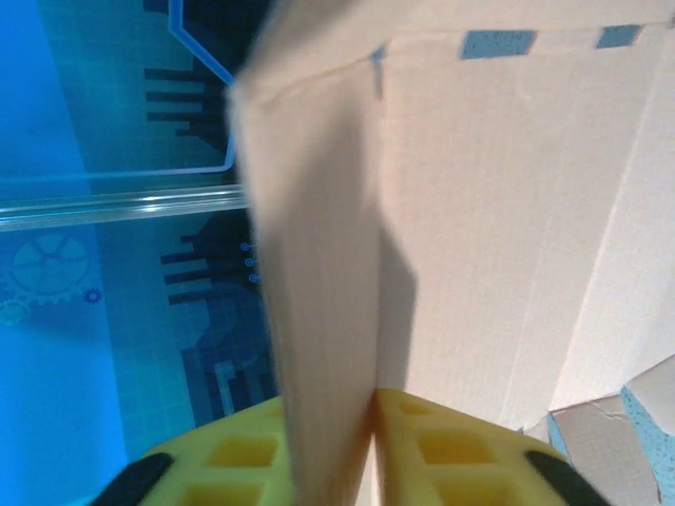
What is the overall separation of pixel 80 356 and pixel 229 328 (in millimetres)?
253

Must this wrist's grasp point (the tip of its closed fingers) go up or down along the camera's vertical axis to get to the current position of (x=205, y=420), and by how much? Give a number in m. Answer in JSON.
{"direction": "down", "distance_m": 0.253}

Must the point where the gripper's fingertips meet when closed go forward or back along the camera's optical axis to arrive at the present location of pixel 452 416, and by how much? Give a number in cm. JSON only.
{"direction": "back", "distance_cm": 1.8}

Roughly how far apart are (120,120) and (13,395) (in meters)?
0.467

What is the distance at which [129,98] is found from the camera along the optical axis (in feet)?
2.023

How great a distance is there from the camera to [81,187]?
762 mm

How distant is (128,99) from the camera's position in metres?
0.618

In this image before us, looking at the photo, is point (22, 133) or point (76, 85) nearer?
point (76, 85)

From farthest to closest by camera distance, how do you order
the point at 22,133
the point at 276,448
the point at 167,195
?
the point at 167,195
the point at 22,133
the point at 276,448

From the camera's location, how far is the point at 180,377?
74.0 centimetres

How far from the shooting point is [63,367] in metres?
0.684

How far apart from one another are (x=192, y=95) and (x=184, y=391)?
505 mm

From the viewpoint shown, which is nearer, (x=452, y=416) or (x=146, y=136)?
(x=452, y=416)

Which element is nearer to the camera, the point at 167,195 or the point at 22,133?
the point at 22,133

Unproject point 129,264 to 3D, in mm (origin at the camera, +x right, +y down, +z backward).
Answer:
(-404, 13, -790)

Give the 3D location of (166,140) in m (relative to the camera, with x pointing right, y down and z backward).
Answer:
(-0.304, -0.205, -0.723)

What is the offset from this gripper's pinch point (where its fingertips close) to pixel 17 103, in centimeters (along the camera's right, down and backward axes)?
(-44.9, -24.8, -47.5)

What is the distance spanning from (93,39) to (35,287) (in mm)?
445

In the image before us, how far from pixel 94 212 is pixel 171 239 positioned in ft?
0.487

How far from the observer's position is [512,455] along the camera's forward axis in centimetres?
6.2

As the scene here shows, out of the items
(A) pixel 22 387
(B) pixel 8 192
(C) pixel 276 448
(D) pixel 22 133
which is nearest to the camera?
(C) pixel 276 448

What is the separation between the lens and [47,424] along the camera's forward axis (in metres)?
0.645

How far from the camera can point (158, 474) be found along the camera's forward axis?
59 mm

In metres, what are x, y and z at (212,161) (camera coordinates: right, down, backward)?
(-0.250, -0.188, -0.813)

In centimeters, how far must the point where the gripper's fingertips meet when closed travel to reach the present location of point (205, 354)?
73.8

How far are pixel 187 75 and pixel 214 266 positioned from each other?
0.375 metres

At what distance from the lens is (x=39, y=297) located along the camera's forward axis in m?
0.715
